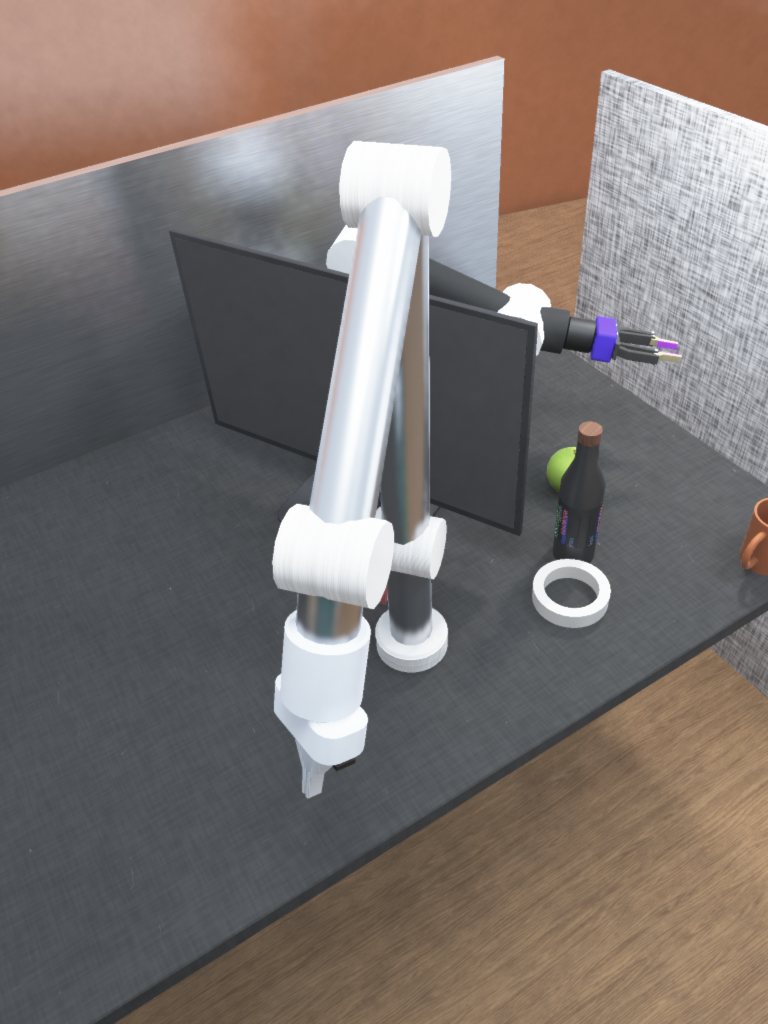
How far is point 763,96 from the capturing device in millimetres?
3787

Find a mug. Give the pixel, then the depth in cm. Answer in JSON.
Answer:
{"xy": [756, 541], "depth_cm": 116.7}

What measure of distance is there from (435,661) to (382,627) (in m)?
0.08

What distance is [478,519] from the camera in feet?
4.00

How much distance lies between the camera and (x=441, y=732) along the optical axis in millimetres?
1070

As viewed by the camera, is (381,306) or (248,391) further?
(248,391)

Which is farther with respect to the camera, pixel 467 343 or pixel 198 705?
pixel 198 705

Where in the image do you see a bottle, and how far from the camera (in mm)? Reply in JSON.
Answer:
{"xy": [580, 499], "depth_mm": 1160}

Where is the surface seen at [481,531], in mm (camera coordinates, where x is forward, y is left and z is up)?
(1314, -148, -30)

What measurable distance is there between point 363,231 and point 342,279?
348 mm

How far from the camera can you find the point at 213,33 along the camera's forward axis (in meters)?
2.96

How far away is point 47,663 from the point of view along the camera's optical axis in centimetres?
118.0

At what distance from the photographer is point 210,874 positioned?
37.72 inches

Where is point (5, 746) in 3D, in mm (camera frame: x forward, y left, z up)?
(1090, 475, -295)

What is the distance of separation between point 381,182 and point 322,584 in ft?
1.10

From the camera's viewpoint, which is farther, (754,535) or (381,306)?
(754,535)

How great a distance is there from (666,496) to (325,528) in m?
0.82

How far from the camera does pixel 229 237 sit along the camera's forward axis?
1.41m

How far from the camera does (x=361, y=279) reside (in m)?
0.72
